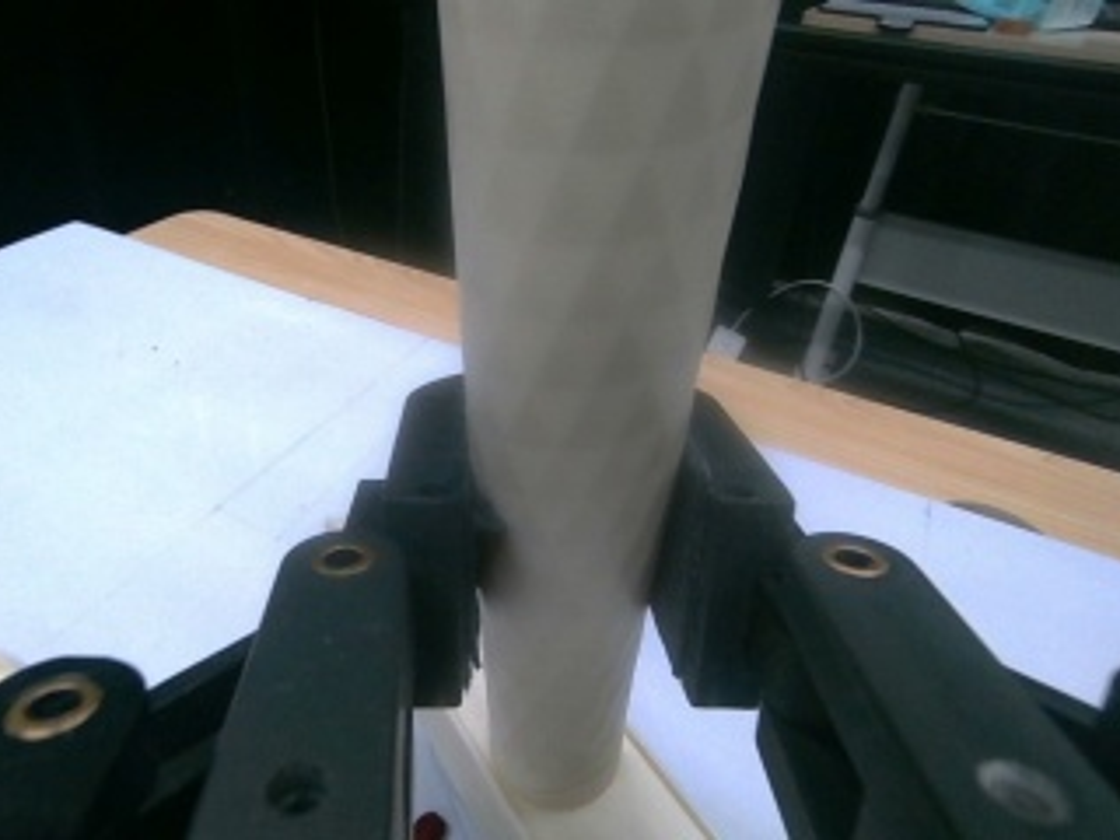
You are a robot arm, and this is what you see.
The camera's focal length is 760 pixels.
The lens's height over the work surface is 7.9 in.
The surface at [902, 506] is 0.0 in above the work surface.
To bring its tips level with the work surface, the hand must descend 5.1 in.
